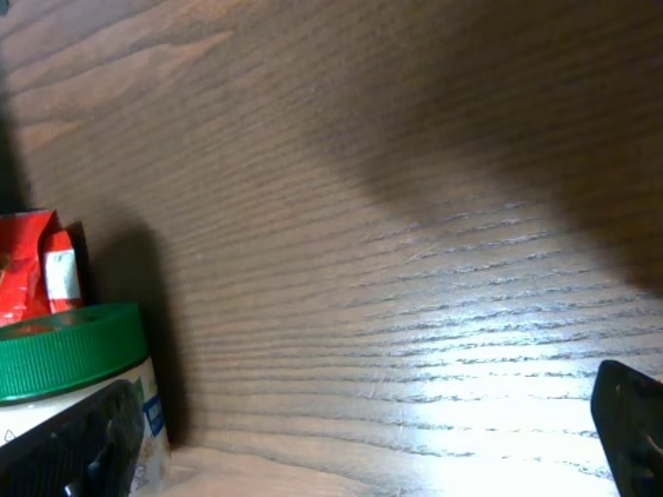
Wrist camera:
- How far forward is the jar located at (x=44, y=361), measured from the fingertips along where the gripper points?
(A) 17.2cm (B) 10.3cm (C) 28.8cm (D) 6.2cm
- (D) 6.2cm
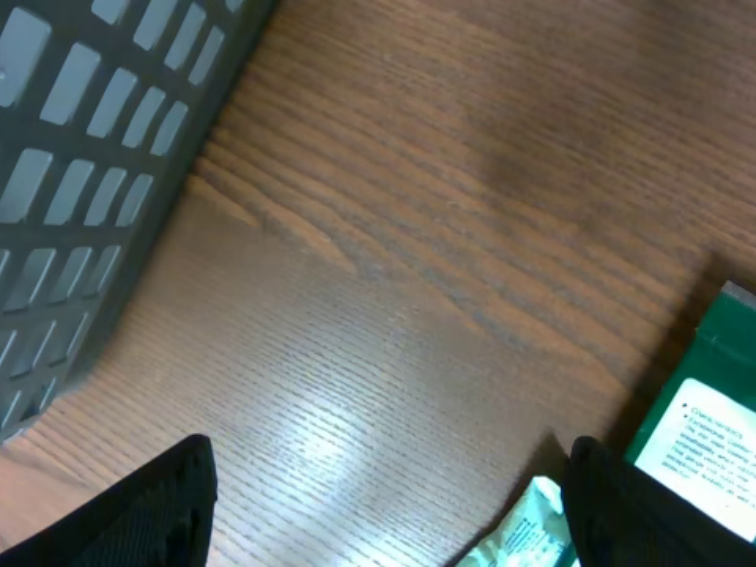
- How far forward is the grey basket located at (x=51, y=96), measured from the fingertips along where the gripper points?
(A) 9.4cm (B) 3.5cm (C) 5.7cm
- (A) 9.4cm
